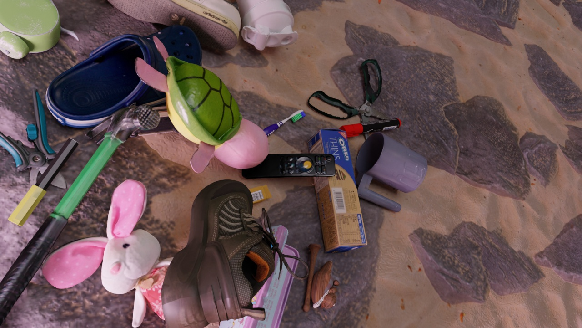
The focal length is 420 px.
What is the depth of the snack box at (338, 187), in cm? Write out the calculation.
Opposite edges: (325, 129), (346, 251)
Physical span across the line of sight ≈ 21.2 cm
Apparent span = sqrt((346 - 325)^2 + (251 - 129)^2) = 124 px
Depth = focal length * physical span / apparent span = 420 * 21.2 / 124 = 71.8 cm
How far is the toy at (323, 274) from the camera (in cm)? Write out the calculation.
Opposite edges: (314, 243), (308, 311)
Physical span across the line of sight ≈ 10.7 cm
Apparent span = sqrt((314 - 308)^2 + (311 - 243)^2) = 68 px
Depth = focal length * physical span / apparent span = 420 * 10.7 / 68 = 66.1 cm
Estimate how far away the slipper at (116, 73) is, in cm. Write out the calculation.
Opposite edges: (46, 105), (199, 43)
Physical span across the line of sight ≈ 24.3 cm
Apparent span = sqrt((199 - 46)^2 + (105 - 43)^2) = 165 px
Depth = focal length * physical span / apparent span = 420 * 24.3 / 165 = 61.9 cm
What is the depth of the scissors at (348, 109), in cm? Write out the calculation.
Opposite edges: (309, 96), (379, 95)
Physical span across the line of sight ≈ 14.0 cm
Apparent span = sqrt((379 - 309)^2 + (96 - 95)^2) = 70 px
Depth = focal length * physical span / apparent span = 420 * 14.0 / 70 = 84.0 cm
